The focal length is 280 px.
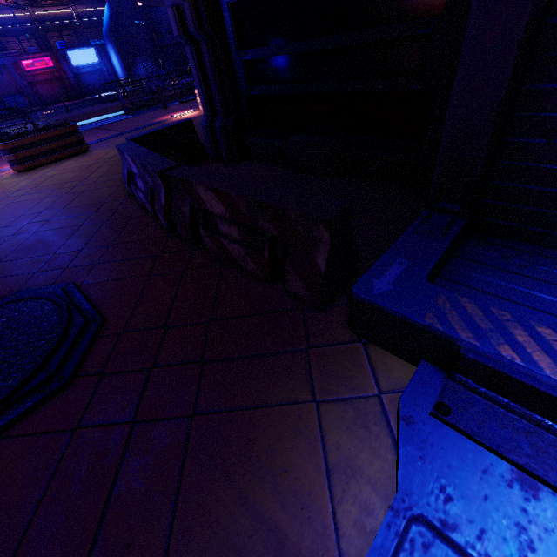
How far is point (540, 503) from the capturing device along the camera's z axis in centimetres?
132

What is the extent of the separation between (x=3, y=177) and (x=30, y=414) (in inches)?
382

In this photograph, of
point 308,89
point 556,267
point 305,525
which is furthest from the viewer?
point 308,89

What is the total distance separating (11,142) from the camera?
7.93 meters

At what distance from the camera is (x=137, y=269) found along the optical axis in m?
3.53

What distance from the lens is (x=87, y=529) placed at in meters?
1.58

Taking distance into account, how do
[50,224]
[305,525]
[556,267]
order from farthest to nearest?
[50,224], [556,267], [305,525]

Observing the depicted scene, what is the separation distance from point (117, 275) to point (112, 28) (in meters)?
47.4

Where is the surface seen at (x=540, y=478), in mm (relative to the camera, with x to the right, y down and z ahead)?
(1264, 962, 1342)

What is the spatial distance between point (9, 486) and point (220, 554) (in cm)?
151

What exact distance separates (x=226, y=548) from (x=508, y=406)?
1722mm

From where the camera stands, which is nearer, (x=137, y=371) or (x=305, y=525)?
(x=305, y=525)

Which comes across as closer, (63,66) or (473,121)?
(473,121)

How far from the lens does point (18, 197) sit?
6.60 m

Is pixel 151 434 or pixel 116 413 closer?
pixel 151 434

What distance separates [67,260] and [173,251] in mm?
1616

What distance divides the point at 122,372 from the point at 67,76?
1888 inches

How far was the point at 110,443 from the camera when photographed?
1931 millimetres

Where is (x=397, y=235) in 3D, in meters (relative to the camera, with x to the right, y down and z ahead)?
(1.40, -0.51, 3.29)

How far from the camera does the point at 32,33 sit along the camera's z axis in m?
35.2

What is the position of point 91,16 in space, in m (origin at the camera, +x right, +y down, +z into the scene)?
(-25.41, -35.71, 37.91)

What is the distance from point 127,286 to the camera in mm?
3281

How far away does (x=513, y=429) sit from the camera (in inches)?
59.2
